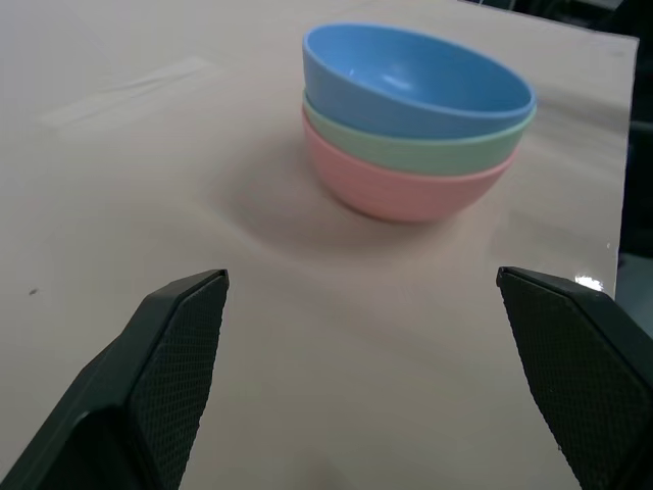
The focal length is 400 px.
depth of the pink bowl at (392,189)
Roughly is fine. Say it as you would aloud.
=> Twenty-two centimetres
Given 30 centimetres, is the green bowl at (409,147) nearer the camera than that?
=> Yes
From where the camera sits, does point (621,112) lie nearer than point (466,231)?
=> No
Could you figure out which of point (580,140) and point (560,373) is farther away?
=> Point (580,140)
